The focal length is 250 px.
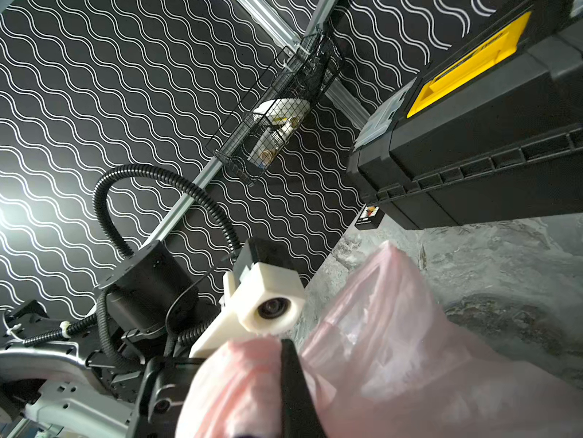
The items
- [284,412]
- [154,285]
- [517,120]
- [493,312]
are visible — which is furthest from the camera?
[493,312]

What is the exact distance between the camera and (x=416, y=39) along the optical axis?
18.98 inches

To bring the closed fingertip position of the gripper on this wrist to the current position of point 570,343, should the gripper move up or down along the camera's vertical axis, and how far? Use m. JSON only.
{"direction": "down", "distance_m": 0.051}

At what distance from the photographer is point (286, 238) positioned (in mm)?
722

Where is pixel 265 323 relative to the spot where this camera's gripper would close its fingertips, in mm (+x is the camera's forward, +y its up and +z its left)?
(43, -6, 12)

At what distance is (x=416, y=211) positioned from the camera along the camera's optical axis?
1.355ft

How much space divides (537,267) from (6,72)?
3.238 feet

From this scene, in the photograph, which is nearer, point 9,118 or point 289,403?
point 289,403

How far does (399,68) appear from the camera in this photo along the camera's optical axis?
0.56 m

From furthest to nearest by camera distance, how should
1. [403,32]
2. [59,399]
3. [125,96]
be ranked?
[125,96]
[403,32]
[59,399]

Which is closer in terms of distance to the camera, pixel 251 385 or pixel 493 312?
pixel 251 385

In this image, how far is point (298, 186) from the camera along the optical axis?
28.41 inches

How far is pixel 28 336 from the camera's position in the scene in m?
0.27

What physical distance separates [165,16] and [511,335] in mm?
859

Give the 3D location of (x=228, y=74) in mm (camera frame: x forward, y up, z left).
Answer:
(643, 362, 171)

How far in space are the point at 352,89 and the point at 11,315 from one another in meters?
0.80

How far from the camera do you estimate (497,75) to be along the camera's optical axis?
9.01 inches

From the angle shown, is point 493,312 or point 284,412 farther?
point 493,312

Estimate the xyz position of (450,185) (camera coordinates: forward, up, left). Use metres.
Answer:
(0.326, 0.041, -0.205)

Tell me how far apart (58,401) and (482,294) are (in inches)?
21.92

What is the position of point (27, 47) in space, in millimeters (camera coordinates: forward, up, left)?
(511, 356, 588)

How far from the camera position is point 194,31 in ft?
2.01

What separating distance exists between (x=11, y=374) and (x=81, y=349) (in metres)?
0.12

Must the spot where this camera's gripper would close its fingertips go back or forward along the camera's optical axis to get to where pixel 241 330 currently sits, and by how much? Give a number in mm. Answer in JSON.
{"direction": "forward", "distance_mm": 52}

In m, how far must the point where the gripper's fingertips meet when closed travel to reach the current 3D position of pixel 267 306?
0.04

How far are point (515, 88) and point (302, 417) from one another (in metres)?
0.29

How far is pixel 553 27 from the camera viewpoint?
199mm
